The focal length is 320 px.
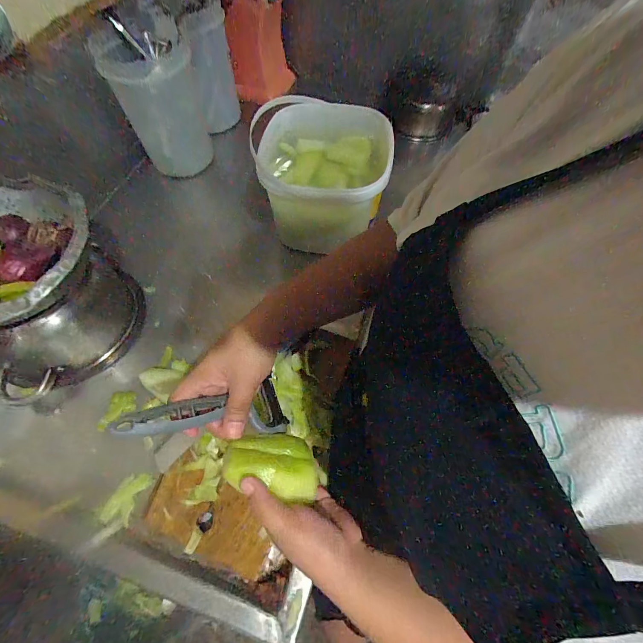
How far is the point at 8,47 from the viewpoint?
446 mm

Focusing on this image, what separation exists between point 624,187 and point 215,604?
0.524 meters

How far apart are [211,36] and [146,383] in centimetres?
73.2

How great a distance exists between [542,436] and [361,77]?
1.628 feet

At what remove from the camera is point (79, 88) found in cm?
52.9

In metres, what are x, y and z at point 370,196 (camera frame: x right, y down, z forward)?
(0.076, -0.196, 0.499)

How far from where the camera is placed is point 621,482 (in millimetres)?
138

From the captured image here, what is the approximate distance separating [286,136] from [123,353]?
48.0 cm

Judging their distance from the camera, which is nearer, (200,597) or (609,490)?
(609,490)

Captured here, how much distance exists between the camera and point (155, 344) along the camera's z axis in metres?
0.582

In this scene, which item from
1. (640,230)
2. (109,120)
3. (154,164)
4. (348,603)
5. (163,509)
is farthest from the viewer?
(154,164)

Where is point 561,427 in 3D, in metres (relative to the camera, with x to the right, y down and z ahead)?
(0.117, 0.052, 0.156)

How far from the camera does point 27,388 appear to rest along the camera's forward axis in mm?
499

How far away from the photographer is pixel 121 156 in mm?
654

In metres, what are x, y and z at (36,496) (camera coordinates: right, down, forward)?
(-0.387, 0.238, 0.433)

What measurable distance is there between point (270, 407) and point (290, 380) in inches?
5.77

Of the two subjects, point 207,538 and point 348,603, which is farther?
point 207,538

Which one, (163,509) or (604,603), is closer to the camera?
(604,603)

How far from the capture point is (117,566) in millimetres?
388

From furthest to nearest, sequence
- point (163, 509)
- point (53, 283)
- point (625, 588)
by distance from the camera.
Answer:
1. point (163, 509)
2. point (53, 283)
3. point (625, 588)

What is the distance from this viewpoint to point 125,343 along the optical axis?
0.543 m

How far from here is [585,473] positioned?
146mm

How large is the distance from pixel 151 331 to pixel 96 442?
0.635 ft
